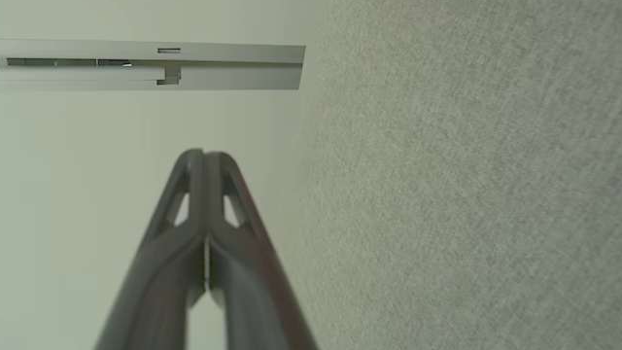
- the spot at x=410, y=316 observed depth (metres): 0.265
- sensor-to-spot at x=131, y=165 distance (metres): 0.522
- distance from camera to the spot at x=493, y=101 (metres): 0.199
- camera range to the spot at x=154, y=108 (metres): 0.494
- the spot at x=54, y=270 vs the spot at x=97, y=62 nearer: spot at x=97, y=62
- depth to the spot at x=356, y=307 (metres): 0.329
